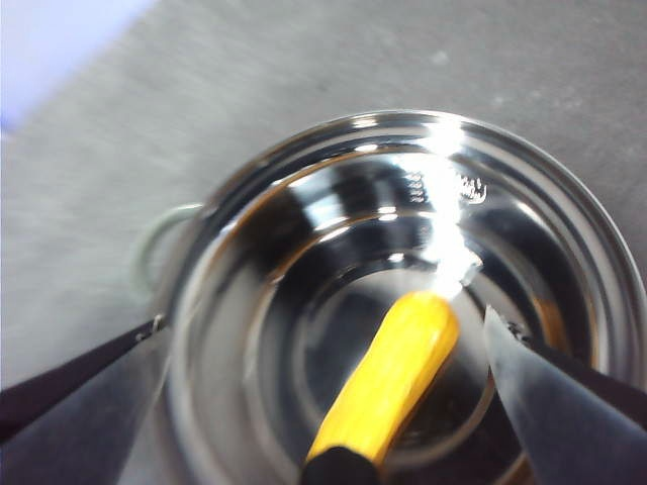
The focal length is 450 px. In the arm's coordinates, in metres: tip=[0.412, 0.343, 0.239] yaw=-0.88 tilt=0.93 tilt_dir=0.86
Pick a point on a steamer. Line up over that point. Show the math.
Steamer: at (344, 293)
Where the gripper would land: (382, 410)
Error right in the picture ≈ -0.028 m
Error up in the picture ≈ 0.090 m
Picture right, in the arm's axes = (cos(yaw), sin(yaw)) = (cos(-0.88), sin(-0.88)) = (0.637, -0.771)
Picture up, in the arm's axes = (-sin(yaw), cos(yaw)) = (0.771, 0.637)
Move = error right × picture right + error up × picture up = -0.028 × (0.637, -0.771) + 0.090 × (0.771, 0.637) = (0.052, 0.079) m
Goal = tip + move = (0.412, 0.343) + (0.052, 0.079) = (0.464, 0.422) m
Length of the move = √(0.052² + 0.079²) = 0.095 m
Lined up already (within 0.02 m)? 0.095 ≥ 0.02, so no
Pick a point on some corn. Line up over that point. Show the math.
Corn: at (389, 377)
Where the gripper would land: (382, 410)
Error right in the picture ≈ 0.005 m
Error up in the picture ≈ 0.015 m
Picture right, in the arm's axes = (cos(yaw), sin(yaw)) = (cos(-0.88), sin(-0.88)) = (0.637, -0.771)
Picture up, in the arm's axes = (-sin(yaw), cos(yaw)) = (0.771, 0.637)
Move = error right × picture right + error up × picture up = 0.005 × (0.637, -0.771) + 0.015 × (0.771, 0.637) = (0.015, 0.006) m
Goal = tip + move = (0.412, 0.343) + (0.015, 0.006) = (0.427, 0.349) m
Length of the move = √(0.015² + 0.006²) = 0.016 m
Lined up already (within 0.02 m)? 0.016 < 0.02, so yes
